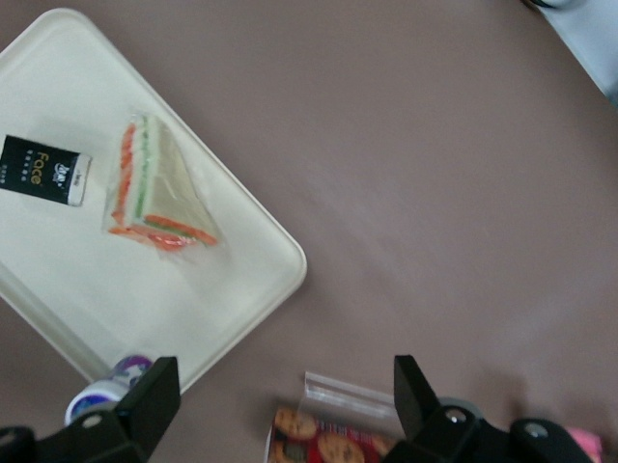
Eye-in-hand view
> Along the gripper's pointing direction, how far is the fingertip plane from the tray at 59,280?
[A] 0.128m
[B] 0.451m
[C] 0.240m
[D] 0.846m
[C] 0.240m
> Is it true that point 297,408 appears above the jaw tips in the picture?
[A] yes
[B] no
[B] no
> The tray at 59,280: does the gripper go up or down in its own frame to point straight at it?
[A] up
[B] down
[B] down
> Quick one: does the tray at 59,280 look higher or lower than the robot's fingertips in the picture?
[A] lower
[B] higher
[B] higher
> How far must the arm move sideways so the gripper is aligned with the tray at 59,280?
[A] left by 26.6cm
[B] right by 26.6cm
[A] left by 26.6cm
